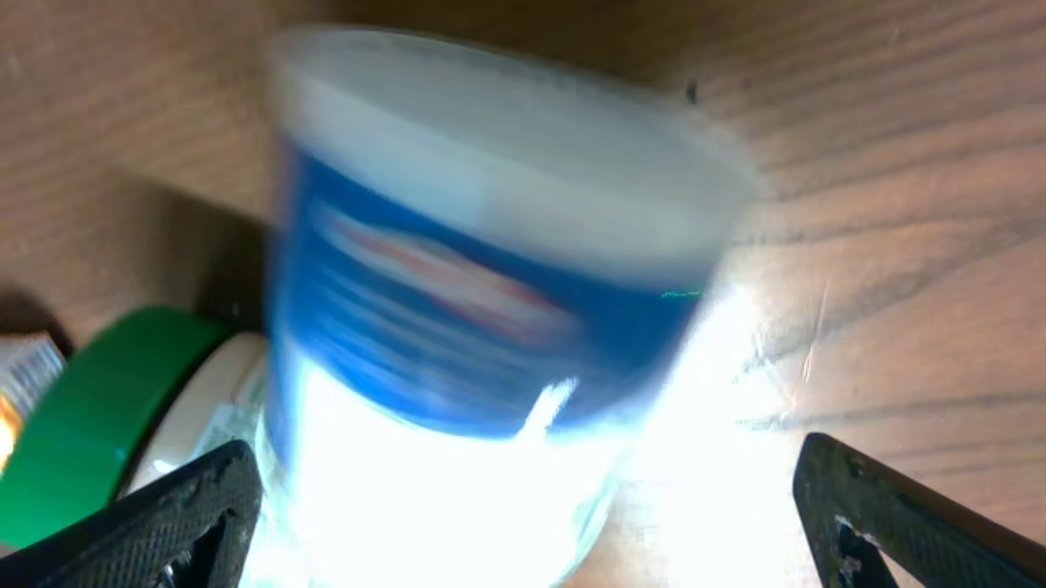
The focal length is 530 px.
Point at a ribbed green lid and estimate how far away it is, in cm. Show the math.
Position in the image: (121, 381)
Edge pixels: (51, 389), (135, 449)
Span in the image = sqrt((135 - 51)**2 + (449 - 389)**2) = 103 px
Actual span ~ 2.2 cm
Distance from the camera = focal length * actual span / span in the image = 530 * 2.2 / 103 = 11.3 cm
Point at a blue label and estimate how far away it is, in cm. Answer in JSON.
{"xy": [445, 340], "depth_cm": 10.2}
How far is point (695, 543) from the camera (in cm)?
19.8
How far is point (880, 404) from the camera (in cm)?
15.7
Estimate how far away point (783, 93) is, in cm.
11.6
